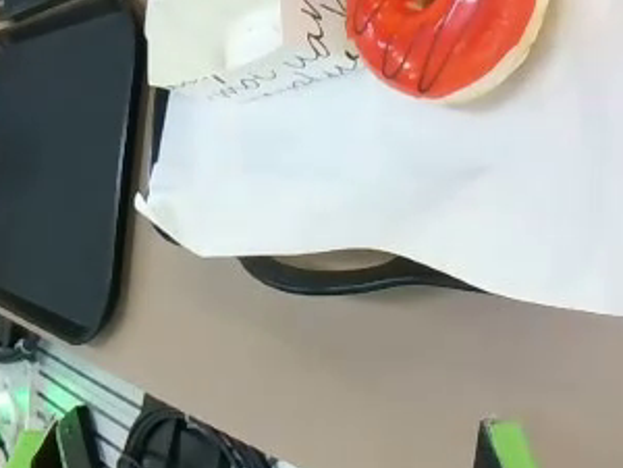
Input: whether the point at (7, 425) is farther from the viewer than the paper-lined tray near (455, 159)
Answer in JSON.
Output: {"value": true}
Input: whether the point at (530, 82) is farther from the viewer than the point at (268, 194)
Answer in JSON.
Output: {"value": false}
Input: whether the point at (509, 163) is farther from the viewer than the point at (331, 223)
Answer in JSON.
Output: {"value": false}
